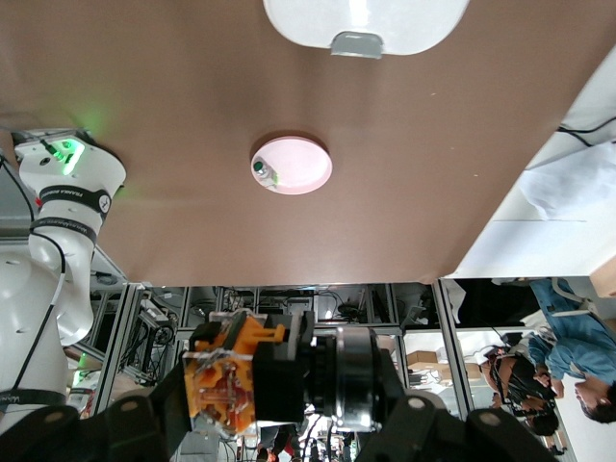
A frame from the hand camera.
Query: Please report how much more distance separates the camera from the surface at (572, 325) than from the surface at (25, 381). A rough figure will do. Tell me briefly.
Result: Around 1.53m deeper.
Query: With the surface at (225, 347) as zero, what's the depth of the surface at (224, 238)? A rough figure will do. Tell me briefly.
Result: 1.01m.
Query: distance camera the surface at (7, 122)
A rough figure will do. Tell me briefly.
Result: Somewhere near 0.74m.
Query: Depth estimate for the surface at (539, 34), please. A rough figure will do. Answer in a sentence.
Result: It's 0.62m away.
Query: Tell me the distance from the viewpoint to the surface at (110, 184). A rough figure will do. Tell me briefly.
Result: 0.82m, roughly.
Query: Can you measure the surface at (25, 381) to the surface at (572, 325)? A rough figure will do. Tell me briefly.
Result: Roughly 2.43m in a straight line.
